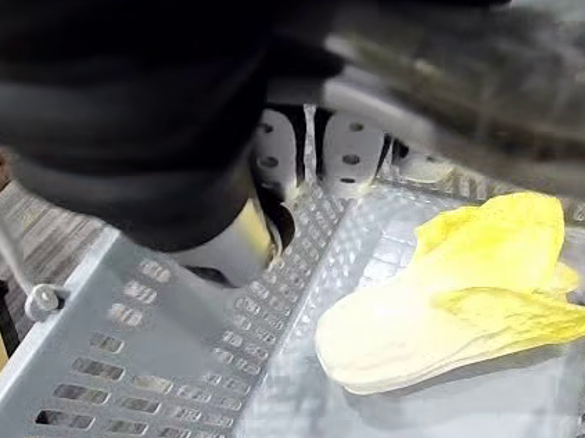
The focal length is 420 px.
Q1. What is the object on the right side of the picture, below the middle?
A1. It is a pale yellow and white leafy vegetable that looks like a napa cabbage.

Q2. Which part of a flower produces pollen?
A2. The anther

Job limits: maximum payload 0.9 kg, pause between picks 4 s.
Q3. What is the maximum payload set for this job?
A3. The maximum payload is 0.9 kg.

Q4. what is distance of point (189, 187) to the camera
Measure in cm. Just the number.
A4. 7

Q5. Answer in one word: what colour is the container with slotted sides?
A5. Grey

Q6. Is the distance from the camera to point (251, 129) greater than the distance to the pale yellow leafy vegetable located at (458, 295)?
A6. No

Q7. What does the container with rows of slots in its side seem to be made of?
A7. Grey plastic

